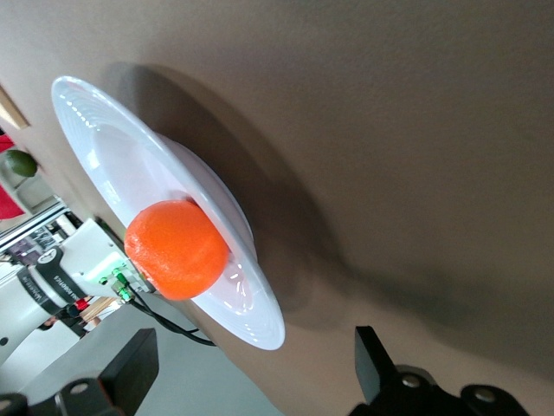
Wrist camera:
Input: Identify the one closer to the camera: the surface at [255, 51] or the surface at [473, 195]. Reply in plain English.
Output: The surface at [473, 195] is in front.
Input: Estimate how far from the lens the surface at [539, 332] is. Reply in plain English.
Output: It's roughly 0.112 metres from the lens.
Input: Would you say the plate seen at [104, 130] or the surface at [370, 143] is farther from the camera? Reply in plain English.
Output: The plate seen at [104, 130] is farther.
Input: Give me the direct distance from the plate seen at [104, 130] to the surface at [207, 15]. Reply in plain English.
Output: Roughly 0.126 metres.
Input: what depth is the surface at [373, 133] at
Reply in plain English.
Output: 0.108 metres, roughly.
